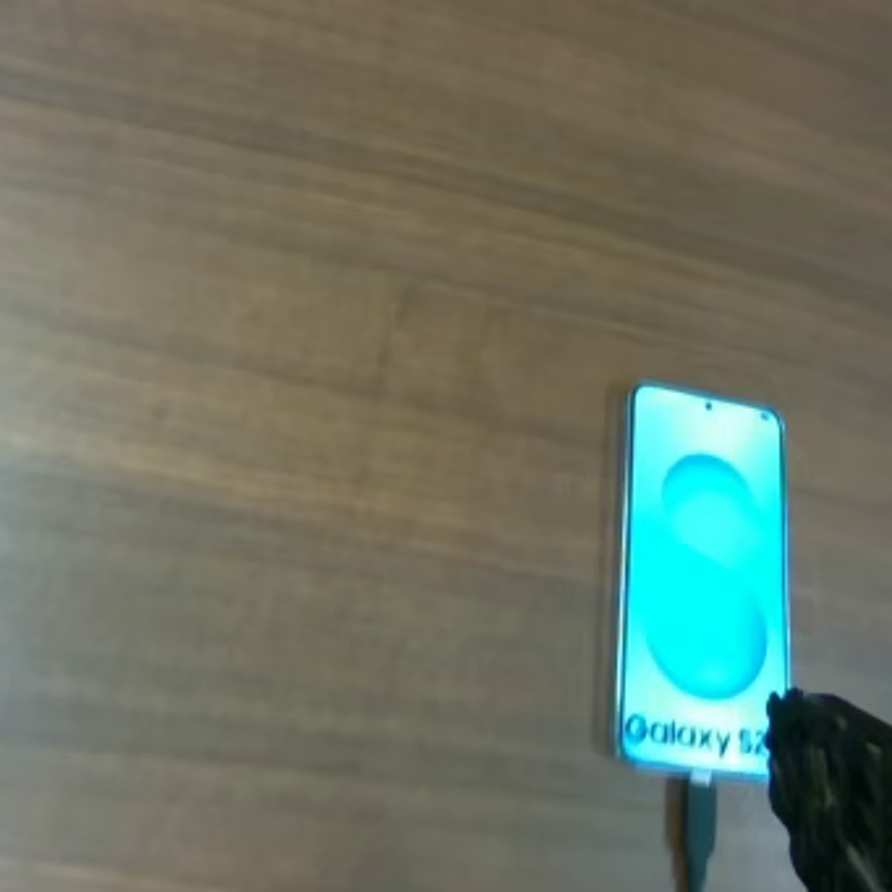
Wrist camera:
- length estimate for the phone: 0.15 m
